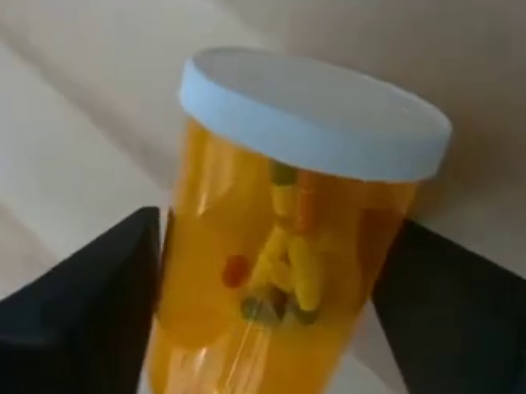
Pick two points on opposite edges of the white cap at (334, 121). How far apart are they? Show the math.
Real size ≈ 4.0 cm
Endpoints: (183, 78), (445, 153)
Size in the image = √((445 - 183)² + (153 - 78)²) = 273 px
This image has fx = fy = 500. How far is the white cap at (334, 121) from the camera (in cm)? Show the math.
Distance from the camera = focal length · real size / size in the image = 500 · 4.0 / 273 = 7.3 cm
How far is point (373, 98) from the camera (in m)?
0.086
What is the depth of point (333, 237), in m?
0.075
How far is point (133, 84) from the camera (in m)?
0.126
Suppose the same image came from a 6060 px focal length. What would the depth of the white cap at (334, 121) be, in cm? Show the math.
Distance from the camera = focal length · real size / size in the image = 6060 · 4.0 / 273 = 88.8 cm
